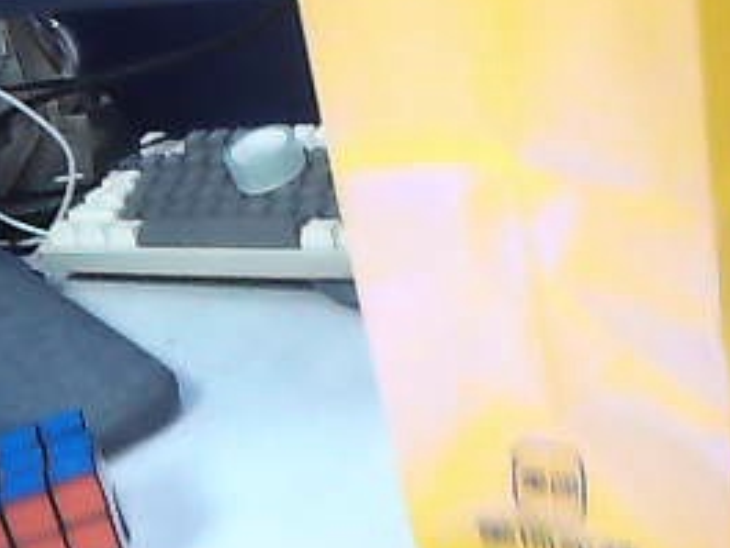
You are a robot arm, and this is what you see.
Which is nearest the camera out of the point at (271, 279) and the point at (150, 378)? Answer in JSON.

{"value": "point at (150, 378)"}

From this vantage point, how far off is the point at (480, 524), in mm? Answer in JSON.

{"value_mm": 337}

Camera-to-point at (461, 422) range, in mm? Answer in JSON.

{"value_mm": 321}

